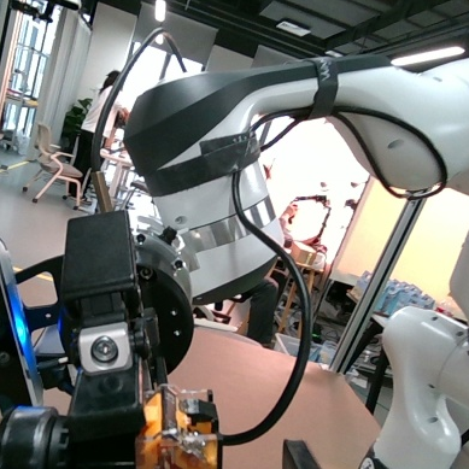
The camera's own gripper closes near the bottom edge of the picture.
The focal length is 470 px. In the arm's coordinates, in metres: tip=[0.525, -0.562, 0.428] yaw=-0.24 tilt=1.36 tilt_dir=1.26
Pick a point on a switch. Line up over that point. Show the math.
Switch: pixel (181, 463)
Spot straight below the gripper: (146, 450)
Gap right in the image: about 0.008 m
Gap up in the image: about -0.019 m
Image right, in the arm's axes = (cos(yaw), sin(yaw)) = (cos(-0.24), sin(-0.24)) = (0.971, -0.238)
Image up, in the arm's axes = (-sin(yaw), cos(yaw)) = (0.238, 0.971)
Move = gap right * image right + gap up * image up = 0.008 * (0.971, -0.238) + (-0.019) * (0.238, 0.971) = (0.003, -0.020) m
Target = tip + move = (0.525, -0.562) + (0.003, -0.020) = (0.528, -0.582) m
Distance to move = sqrt(0.003^2 + (-0.020)^2) = 0.02022 m
Already lined up (within 0.02 m)? 0.02022 >= 0.02, so no
